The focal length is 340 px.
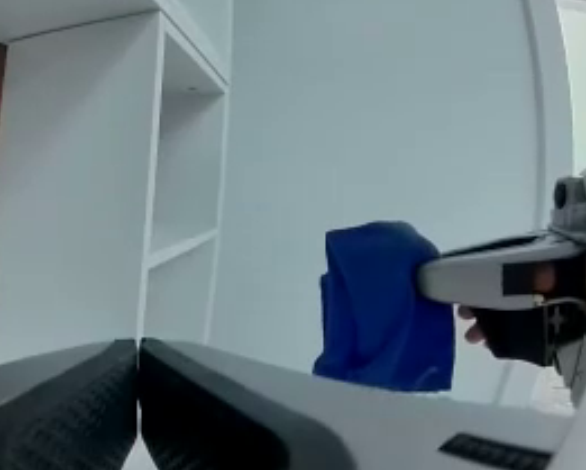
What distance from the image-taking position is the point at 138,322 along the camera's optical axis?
0.31 m

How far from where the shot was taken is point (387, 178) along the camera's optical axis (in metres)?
0.84

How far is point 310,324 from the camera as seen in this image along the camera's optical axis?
88.8cm

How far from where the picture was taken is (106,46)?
0.885 ft

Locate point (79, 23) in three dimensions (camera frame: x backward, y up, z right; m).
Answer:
(-0.262, 0.224, -0.207)

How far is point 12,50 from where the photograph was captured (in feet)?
0.89

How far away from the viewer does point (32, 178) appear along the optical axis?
294mm

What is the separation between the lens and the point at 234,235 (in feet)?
2.81

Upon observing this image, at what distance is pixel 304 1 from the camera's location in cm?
77.3

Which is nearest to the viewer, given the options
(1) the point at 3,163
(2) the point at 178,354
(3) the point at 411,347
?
(2) the point at 178,354

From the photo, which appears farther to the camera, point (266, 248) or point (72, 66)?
point (266, 248)

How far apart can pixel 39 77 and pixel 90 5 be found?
0.12 meters

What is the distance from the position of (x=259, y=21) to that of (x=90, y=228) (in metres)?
0.73

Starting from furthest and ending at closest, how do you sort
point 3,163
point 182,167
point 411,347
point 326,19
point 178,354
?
point 326,19 → point 182,167 → point 3,163 → point 411,347 → point 178,354

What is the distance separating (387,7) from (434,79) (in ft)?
0.67

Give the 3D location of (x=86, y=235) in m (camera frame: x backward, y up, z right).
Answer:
(-0.299, -0.007, -0.201)

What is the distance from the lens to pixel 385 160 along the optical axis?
2.733ft

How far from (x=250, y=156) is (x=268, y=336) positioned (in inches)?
17.77

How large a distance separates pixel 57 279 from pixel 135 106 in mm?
210

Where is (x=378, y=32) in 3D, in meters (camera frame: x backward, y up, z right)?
(-0.789, 0.466, 0.239)

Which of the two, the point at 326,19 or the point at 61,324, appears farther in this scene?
the point at 326,19

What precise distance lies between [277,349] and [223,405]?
0.86 m
